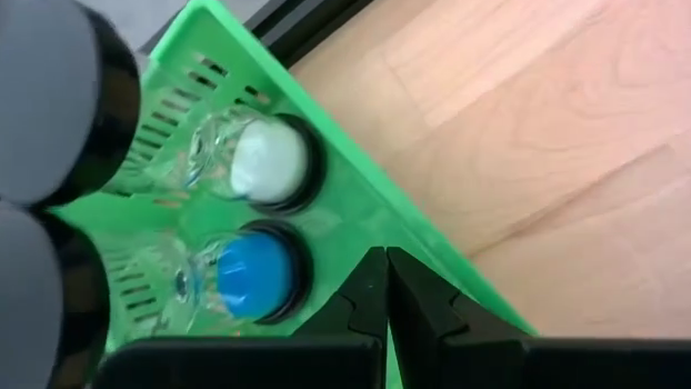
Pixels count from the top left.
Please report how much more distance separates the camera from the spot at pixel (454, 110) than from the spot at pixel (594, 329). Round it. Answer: Approximately 1 in.
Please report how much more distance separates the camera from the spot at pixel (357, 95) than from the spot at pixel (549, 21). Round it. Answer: Approximately 1 in.
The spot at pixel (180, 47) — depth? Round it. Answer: Approximately 5 in.
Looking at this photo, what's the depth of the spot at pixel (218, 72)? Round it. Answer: Approximately 5 in.
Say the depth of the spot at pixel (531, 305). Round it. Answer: Approximately 5 in.
